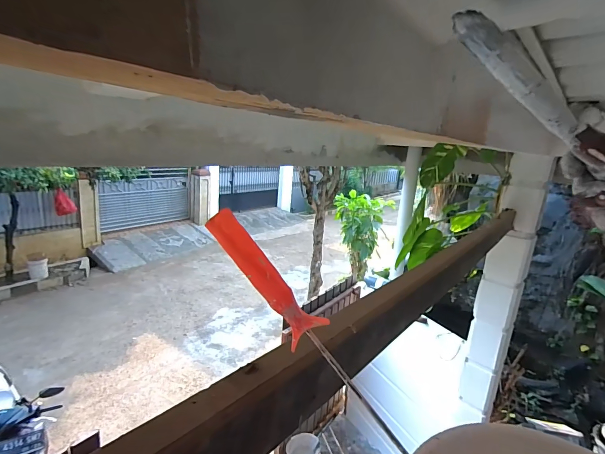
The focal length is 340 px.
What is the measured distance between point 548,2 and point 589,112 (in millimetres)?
896

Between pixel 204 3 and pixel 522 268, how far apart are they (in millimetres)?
2126

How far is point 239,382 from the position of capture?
0.407 meters

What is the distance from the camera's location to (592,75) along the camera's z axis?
147.0 cm

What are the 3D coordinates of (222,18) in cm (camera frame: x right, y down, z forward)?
(-4.8, -12.4, 20.0)

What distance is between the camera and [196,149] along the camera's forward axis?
1.482 meters

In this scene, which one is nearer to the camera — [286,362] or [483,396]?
[286,362]

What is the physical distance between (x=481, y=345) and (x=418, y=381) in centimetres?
64.6

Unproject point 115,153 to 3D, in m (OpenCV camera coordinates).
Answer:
(-0.686, -0.270, 1.237)

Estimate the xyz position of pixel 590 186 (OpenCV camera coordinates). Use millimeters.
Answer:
(206, -29, 240)

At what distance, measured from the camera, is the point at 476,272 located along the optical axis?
218.5 centimetres

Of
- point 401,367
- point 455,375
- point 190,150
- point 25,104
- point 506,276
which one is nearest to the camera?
point 25,104

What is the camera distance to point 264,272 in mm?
339

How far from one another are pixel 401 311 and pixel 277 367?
1.221 feet

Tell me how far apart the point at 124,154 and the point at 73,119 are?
19.7cm

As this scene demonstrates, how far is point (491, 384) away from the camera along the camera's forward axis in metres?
2.015

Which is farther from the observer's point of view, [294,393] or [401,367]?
[401,367]

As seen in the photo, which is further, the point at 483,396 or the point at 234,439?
the point at 483,396

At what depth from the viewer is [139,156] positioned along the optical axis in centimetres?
132.8

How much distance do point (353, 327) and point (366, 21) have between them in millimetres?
436

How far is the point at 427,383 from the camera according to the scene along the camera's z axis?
2374mm

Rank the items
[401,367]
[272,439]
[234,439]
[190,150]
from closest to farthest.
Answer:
[234,439], [272,439], [190,150], [401,367]

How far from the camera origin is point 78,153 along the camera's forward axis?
3.962ft
